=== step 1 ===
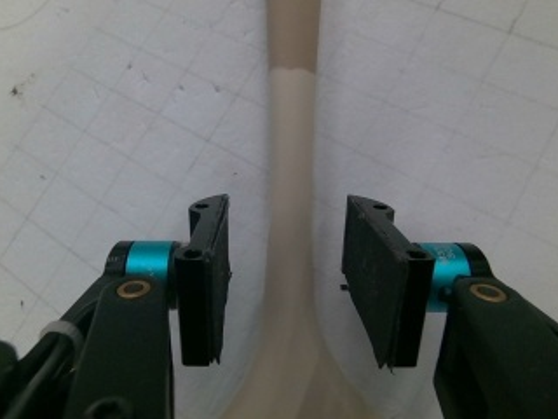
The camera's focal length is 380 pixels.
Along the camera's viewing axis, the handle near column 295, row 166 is one hundred twenty-seven millimetres out.
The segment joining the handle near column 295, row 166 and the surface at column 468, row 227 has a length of fifty-five millimetres.
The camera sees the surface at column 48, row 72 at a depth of one hundred fifty-one millimetres.
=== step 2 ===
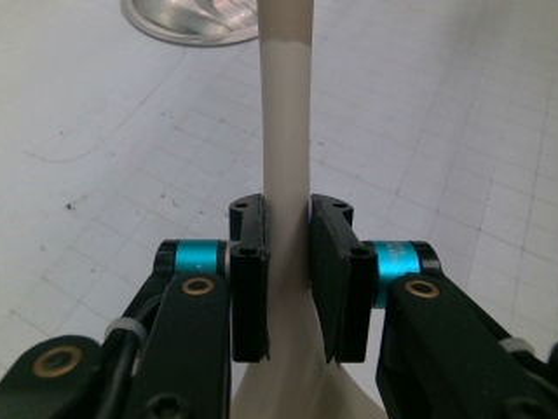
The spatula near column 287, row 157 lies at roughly ninety-two millimetres from the camera.
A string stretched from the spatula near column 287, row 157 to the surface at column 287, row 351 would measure fifty-two millimetres.
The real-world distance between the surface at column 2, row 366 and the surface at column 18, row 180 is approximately one hundred five millimetres.
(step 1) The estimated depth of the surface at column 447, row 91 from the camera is one hundred twenty-six millimetres.
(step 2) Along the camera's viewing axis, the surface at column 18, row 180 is two hundred nine millimetres out.
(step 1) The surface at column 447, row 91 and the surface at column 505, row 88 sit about seventeen millimetres from each other.
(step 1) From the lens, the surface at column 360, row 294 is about ninety-one millimetres away.
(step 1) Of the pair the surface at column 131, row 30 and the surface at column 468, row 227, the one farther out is the surface at column 131, row 30.
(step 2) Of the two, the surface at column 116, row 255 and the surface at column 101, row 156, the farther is the surface at column 101, row 156.
